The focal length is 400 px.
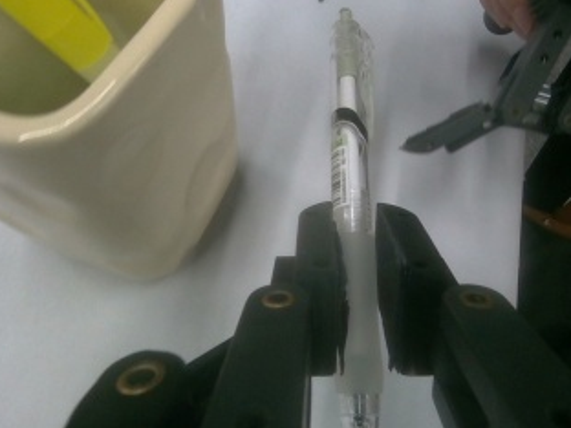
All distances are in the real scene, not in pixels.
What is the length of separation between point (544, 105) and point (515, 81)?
0.02 meters

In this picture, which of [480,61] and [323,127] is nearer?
[323,127]

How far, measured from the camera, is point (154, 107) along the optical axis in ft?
0.34

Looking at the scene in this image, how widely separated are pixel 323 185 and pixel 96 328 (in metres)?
0.12

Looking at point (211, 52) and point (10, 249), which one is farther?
point (10, 249)

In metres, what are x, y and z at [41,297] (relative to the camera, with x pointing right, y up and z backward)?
(-0.102, -0.035, -0.175)

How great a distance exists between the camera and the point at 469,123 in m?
0.16

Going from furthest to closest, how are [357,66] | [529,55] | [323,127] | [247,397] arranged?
[323,127], [529,55], [357,66], [247,397]

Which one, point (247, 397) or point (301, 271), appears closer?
point (247, 397)

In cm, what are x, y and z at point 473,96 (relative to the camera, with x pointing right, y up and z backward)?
(11.9, 7.5, -24.1)

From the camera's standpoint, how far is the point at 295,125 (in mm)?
222

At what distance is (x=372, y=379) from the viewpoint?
0.08 metres

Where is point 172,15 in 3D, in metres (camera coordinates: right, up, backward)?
(-0.027, 0.048, -0.099)

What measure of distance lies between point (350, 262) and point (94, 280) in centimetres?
13.5

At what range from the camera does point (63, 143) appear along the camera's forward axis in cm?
8.6

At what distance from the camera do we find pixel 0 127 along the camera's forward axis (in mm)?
84

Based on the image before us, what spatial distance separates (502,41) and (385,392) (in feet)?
0.81

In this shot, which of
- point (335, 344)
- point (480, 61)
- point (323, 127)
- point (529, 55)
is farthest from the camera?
point (480, 61)

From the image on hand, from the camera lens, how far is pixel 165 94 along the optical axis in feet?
0.35

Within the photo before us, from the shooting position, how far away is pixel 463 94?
0.791 ft

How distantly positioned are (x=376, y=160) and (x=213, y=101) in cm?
10.8

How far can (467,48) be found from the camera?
0.847 feet

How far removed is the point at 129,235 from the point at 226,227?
0.07m
